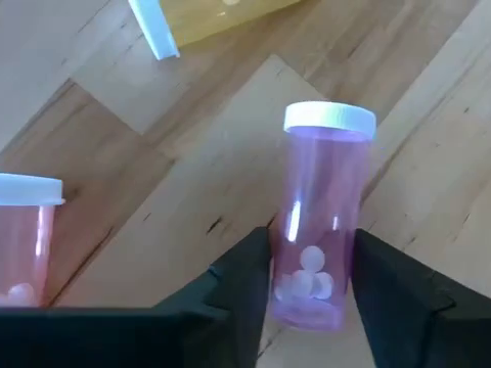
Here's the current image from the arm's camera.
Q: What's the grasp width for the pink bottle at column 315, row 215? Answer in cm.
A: In reality, the pink bottle at column 315, row 215 is 2.2 cm wide.
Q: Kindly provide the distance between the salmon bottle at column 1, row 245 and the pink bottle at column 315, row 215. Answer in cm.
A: The 3D distance between the salmon bottle at column 1, row 245 and the pink bottle at column 315, row 215 comes to 8.4 cm.
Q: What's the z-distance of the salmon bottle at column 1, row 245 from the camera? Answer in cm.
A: The salmon bottle at column 1, row 245 appears at a camera distance of 8.7 cm.
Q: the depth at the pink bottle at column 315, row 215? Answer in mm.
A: Measured from the camera, the pink bottle at column 315, row 215 is 89 mm away.
